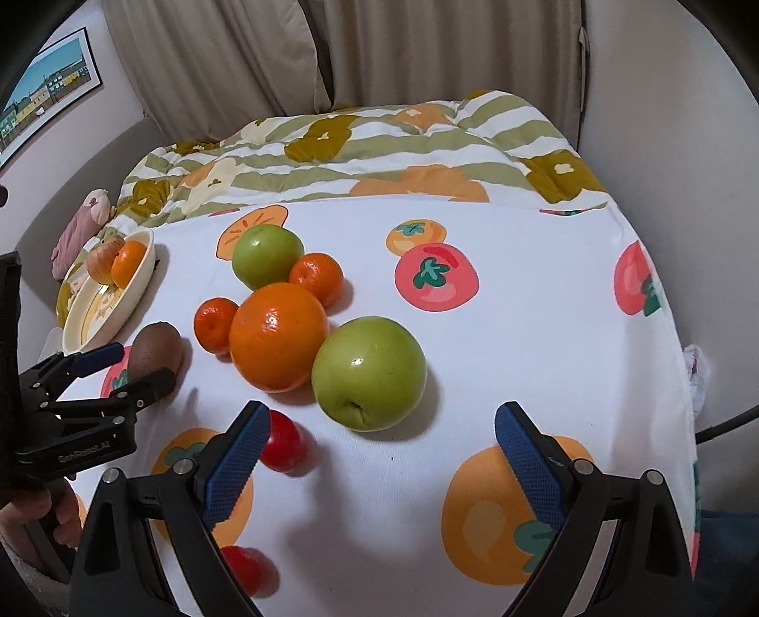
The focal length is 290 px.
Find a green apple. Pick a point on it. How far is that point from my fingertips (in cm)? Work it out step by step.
Where the fingertips would meet: pixel (382, 404), depth ≈ 12.9 cm
Green apple: pixel (370, 367), depth ≈ 11.8 cm
Forward = object depth − fingertip depth = 11.8 − 12.9 = -1.1 cm
Right of the fingertips ≈ -0.5 cm
Down from the fingertips ≈ -1.9 cm
Distance = √(forward² + right² + down²) = √((-1.1)² + (-0.5)² + (-1.9)²) = 2.3 cm
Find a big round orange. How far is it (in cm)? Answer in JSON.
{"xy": [278, 332], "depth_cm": 13.8}
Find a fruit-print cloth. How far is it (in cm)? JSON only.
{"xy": [415, 517], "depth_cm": 12.1}
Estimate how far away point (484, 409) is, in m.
0.146
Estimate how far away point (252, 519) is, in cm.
12.7
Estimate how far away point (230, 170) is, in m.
0.797
